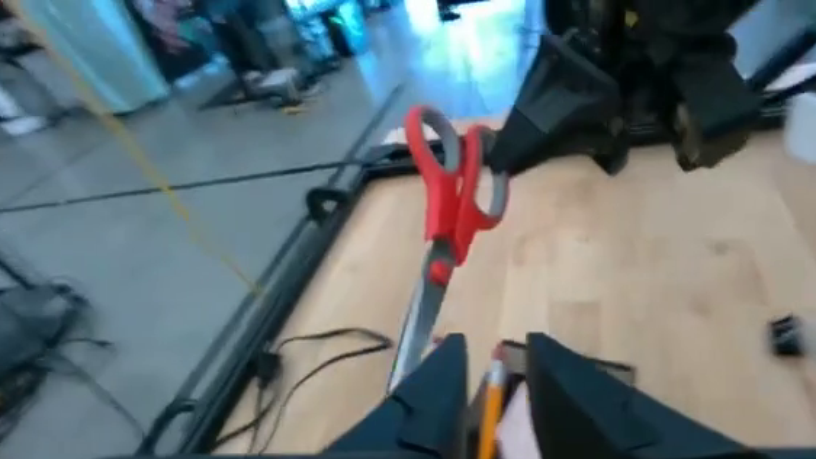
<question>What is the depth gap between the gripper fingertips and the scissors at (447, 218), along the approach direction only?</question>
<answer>~12.5 cm</answer>
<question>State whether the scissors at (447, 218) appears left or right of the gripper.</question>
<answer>left</answer>
